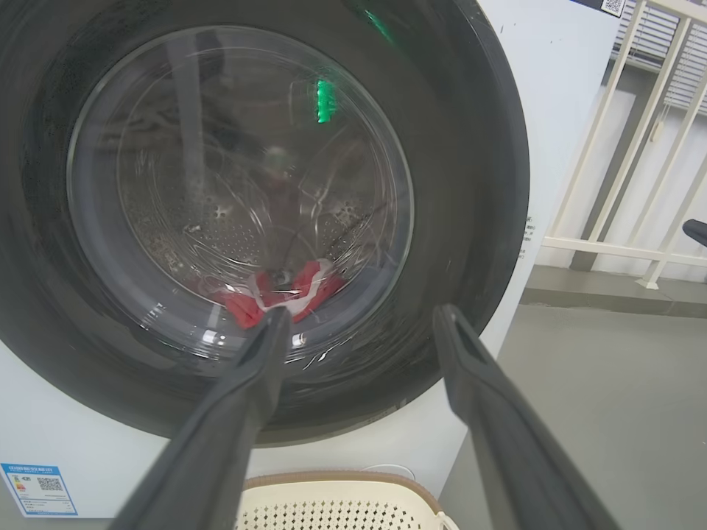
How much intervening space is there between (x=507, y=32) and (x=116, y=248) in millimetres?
412

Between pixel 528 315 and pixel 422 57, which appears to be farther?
pixel 528 315

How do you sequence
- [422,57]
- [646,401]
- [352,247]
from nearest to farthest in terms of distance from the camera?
[422,57], [352,247], [646,401]

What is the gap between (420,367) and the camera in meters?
0.372

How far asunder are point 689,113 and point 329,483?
5.852ft

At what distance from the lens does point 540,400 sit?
34.92 inches

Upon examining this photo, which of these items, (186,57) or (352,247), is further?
(352,247)

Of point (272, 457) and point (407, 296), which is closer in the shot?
point (407, 296)

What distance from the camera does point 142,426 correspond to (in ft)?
1.212

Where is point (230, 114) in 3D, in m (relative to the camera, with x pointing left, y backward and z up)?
(0.115, -0.343, 0.141)

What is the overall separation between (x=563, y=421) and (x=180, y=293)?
2.910 feet

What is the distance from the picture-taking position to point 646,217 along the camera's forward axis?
1.463 meters

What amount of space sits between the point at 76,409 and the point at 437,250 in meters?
0.434

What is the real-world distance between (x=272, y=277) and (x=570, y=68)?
0.374 meters

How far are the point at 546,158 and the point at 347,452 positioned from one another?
0.431m

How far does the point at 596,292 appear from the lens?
1456 millimetres

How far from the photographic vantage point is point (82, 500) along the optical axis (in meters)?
0.457

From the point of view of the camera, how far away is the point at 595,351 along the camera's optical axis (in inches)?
45.10

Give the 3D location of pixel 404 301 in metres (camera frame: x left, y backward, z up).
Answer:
(-0.053, -0.368, -0.039)

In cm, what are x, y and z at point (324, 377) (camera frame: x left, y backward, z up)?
(3.1, -38.5, -12.4)

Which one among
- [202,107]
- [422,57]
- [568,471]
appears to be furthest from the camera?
[202,107]

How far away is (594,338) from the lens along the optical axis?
4.030 ft

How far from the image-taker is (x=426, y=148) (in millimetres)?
303
